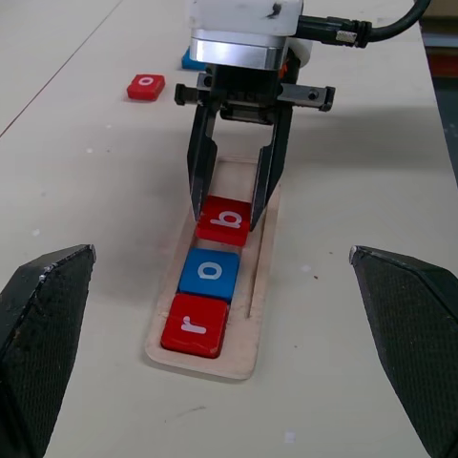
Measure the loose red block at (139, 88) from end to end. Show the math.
True size ≈ 3.4 cm
Edge pixels: (127, 88), (163, 88)
Size in the image = 163 - 127 = 36 px
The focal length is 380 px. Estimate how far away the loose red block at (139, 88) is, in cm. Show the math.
Distance from the camera = focal length × true size / size in the image = 380 × 3.4 / 36 = 35.9 cm
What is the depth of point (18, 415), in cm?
6.2
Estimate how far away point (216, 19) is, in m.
0.15
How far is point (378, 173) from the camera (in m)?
0.27
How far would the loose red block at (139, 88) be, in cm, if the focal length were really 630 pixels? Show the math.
Distance from the camera = focal length × true size / size in the image = 630 × 3.4 / 36 = 59.5 cm
